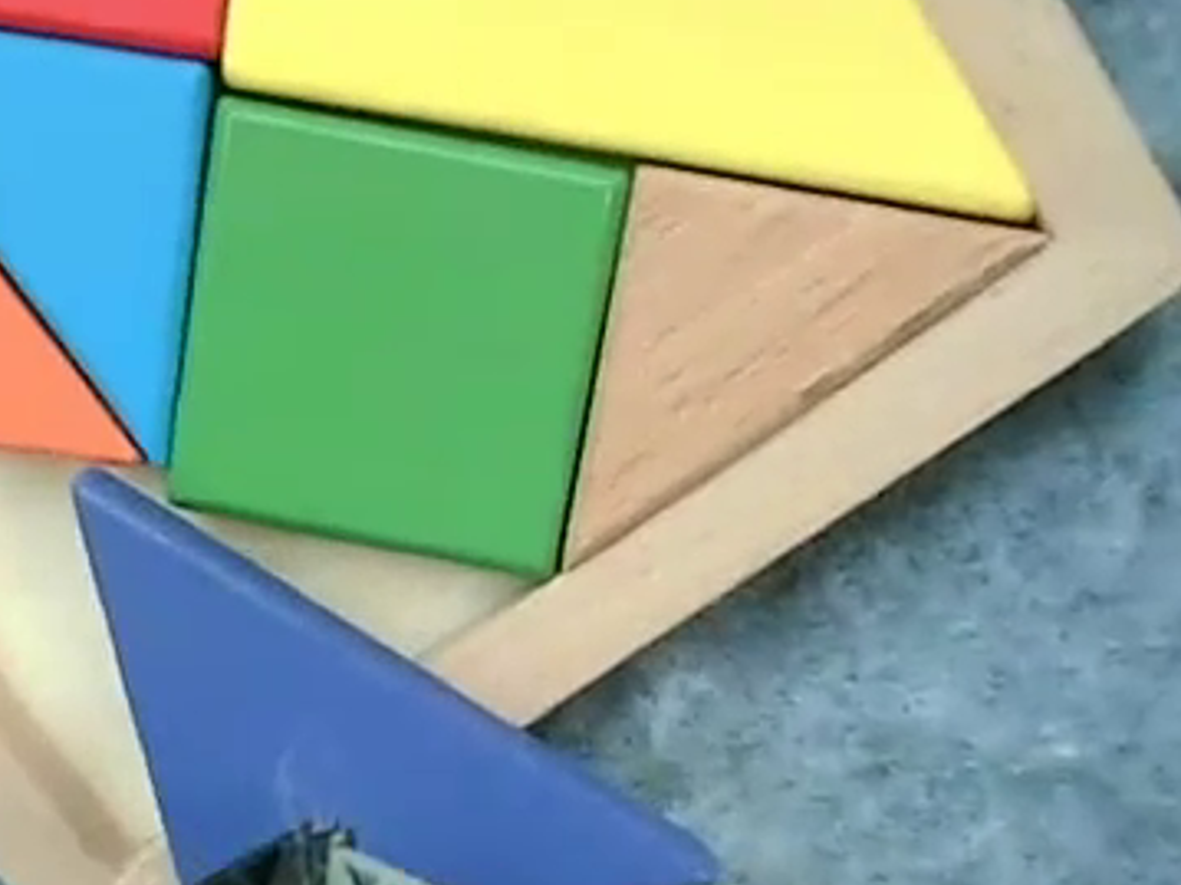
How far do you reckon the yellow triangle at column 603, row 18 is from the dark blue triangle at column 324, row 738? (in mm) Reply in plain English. A string stretched from the yellow triangle at column 603, row 18 to the dark blue triangle at column 324, row 738 would measure 64 millimeters.
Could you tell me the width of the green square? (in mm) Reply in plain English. The span of the green square from edge to edge is 36 millimeters.
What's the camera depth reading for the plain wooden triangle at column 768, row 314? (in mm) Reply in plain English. The range from the camera to the plain wooden triangle at column 768, row 314 is 125 millimeters.
